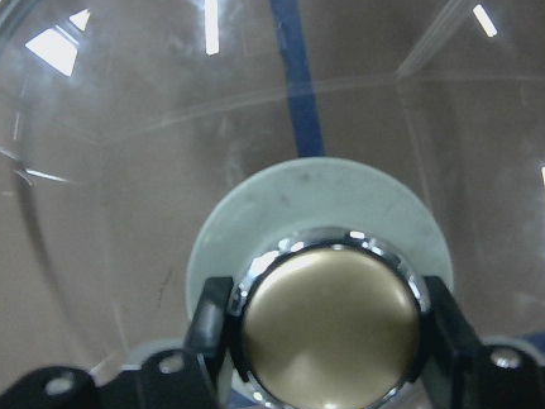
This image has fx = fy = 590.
In terms of distance to the camera, between point (252, 53) and point (335, 304) the larger belongs to point (252, 53).
From the viewpoint of this photo, point (223, 125) is 248 mm away.
Looking through the camera, point (156, 212) is about 255 mm away.
